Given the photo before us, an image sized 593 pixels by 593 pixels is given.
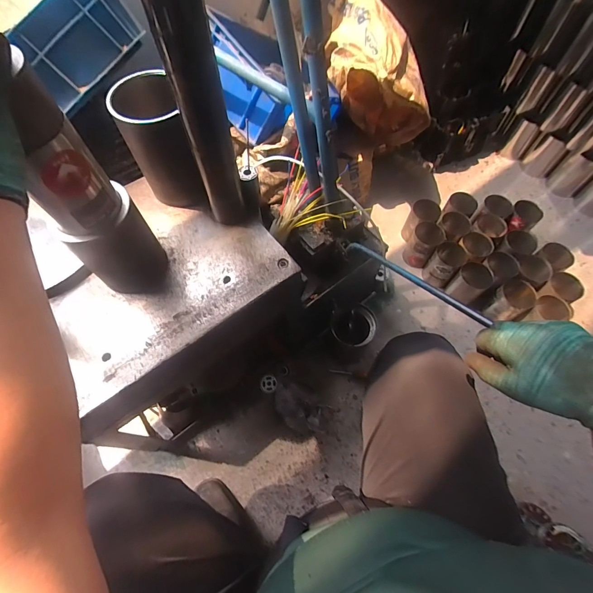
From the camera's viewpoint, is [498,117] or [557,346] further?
[498,117]

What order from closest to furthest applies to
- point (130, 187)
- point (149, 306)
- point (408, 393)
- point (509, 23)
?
point (408, 393), point (149, 306), point (130, 187), point (509, 23)

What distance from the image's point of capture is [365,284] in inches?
41.47

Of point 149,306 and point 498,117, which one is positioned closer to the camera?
point 149,306

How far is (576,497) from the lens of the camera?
0.81m

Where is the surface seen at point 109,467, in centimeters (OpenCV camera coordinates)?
(-47.6, 43.5, 84.1)

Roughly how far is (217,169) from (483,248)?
2.894 ft

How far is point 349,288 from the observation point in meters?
0.82

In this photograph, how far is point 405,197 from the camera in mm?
1281

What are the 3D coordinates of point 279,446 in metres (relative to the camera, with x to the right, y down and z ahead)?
(-0.045, 0.395, 0.872)

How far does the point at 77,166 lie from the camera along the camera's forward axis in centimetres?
37.9

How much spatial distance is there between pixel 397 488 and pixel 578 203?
4.777 feet

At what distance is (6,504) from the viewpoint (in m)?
0.18

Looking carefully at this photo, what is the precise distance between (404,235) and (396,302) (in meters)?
0.25

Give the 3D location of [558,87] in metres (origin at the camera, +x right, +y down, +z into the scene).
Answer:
(0.931, -0.741, 1.173)

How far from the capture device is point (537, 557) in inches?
11.12

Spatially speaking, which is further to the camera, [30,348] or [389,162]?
[389,162]

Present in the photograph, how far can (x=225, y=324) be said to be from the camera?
858 millimetres

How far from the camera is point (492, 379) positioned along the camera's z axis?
14.76 inches

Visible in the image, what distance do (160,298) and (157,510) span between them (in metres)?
0.31

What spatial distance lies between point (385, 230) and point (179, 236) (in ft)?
2.65

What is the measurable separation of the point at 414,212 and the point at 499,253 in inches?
11.42

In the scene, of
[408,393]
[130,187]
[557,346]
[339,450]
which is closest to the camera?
[557,346]
